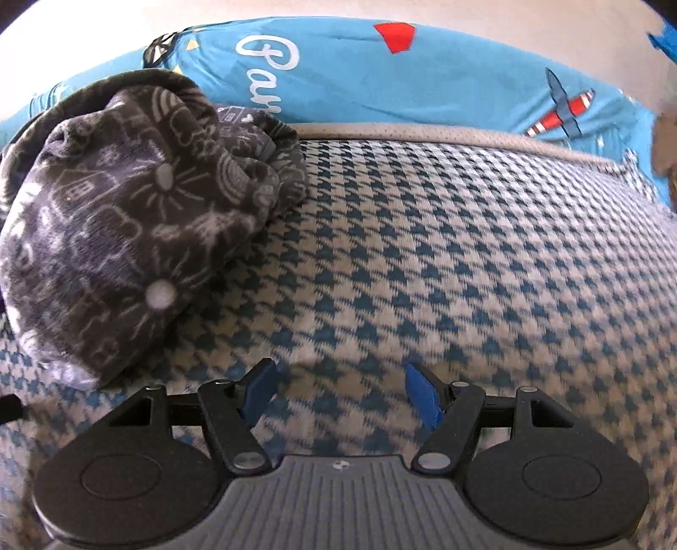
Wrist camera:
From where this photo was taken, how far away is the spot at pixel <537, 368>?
It's about 15.8 centimetres away.

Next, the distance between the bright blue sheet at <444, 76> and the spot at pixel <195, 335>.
I'd say 43.5 centimetres.

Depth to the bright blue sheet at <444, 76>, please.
I'd estimate 34.4 centimetres.

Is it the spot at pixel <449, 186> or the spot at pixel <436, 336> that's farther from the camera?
The spot at pixel <449, 186> sits farther back.

